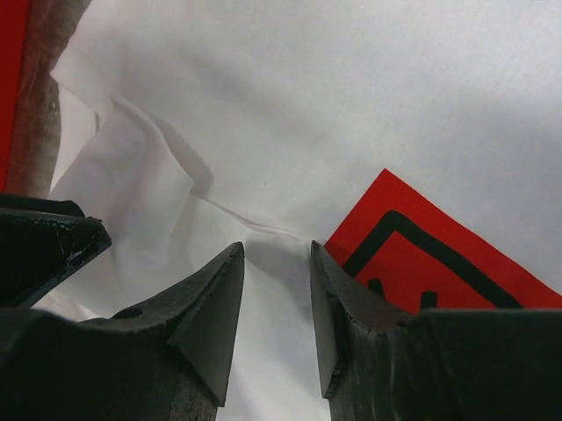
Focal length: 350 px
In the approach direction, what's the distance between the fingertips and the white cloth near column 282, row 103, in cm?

4.4

